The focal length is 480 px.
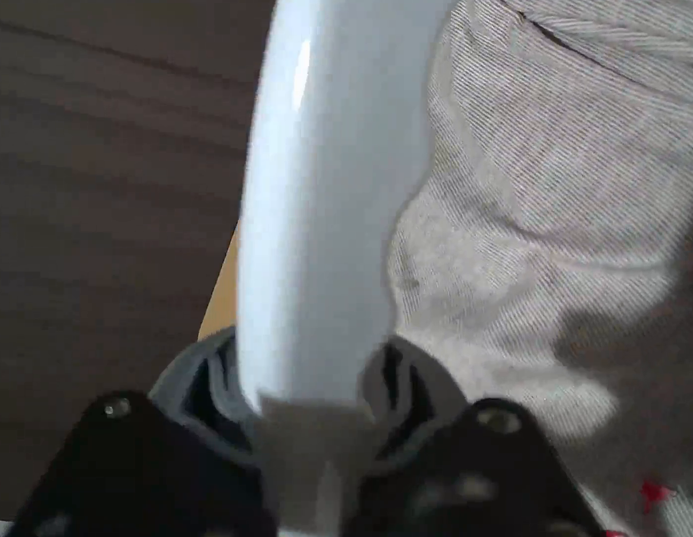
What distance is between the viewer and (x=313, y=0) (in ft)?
0.185

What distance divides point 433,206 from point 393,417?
0.148m

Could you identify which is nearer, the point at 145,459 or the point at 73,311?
the point at 145,459

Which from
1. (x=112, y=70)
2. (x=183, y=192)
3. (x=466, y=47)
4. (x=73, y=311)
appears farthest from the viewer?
(x=73, y=311)

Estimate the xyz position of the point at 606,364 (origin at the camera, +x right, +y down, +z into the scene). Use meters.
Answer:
(0.075, 0.029, 0.141)

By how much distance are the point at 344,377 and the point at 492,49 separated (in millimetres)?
154

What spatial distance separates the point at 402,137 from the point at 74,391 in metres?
2.013

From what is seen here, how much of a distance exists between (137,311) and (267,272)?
159.7cm

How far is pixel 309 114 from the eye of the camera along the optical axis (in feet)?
0.198

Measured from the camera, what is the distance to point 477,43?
186 millimetres

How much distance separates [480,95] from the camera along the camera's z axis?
19.0 cm

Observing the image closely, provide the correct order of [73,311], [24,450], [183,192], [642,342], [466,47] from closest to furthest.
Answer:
[642,342] → [466,47] → [183,192] → [73,311] → [24,450]

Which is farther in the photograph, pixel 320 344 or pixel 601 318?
pixel 601 318

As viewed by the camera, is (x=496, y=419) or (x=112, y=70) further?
(x=112, y=70)

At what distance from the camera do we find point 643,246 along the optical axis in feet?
0.441

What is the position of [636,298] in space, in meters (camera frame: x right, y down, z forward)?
(0.082, 0.010, 0.135)

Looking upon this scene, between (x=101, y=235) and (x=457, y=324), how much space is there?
1306 mm

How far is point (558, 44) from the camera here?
15.3 cm

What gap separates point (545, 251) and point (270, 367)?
4.56 inches

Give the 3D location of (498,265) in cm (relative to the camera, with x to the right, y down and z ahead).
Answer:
(5.6, 0.0, 17.9)

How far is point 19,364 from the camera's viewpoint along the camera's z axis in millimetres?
1569

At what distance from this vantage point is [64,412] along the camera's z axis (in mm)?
1821

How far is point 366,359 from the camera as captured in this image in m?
0.080
